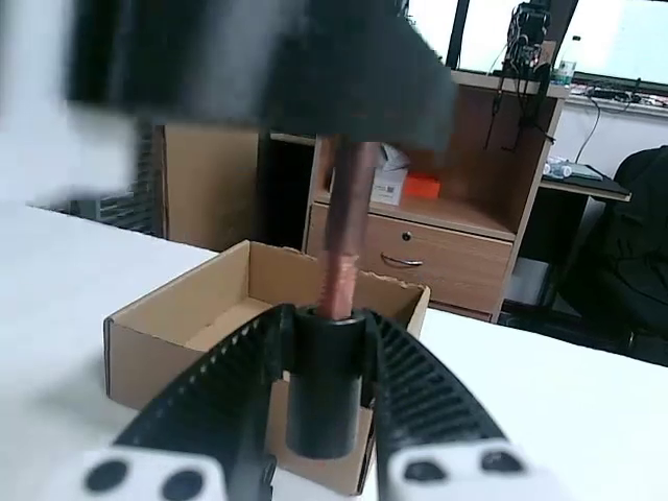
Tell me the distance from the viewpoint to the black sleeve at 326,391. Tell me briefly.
The black sleeve at 326,391 sits about 124 millimeters away.
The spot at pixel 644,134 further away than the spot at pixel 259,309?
Yes.
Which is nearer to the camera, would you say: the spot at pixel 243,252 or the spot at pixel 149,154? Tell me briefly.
Pretty sure it's the spot at pixel 243,252.
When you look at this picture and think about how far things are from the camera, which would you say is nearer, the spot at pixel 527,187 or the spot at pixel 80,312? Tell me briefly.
The spot at pixel 80,312.
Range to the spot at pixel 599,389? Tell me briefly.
I'd say 353 millimeters.
